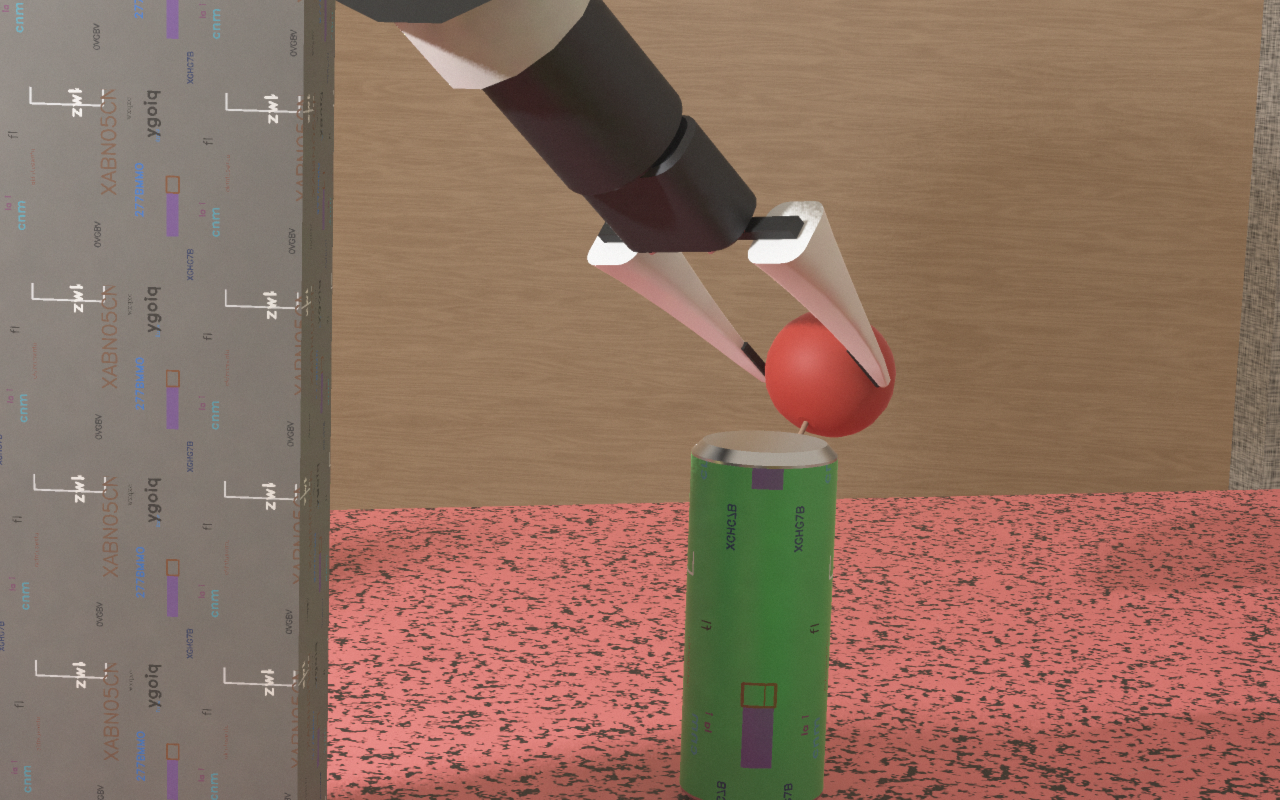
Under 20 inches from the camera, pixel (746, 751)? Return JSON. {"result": false}
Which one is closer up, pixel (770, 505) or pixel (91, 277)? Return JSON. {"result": "pixel (91, 277)"}
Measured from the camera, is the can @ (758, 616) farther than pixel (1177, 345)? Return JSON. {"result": false}
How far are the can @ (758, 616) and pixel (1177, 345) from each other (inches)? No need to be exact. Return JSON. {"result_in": 98}
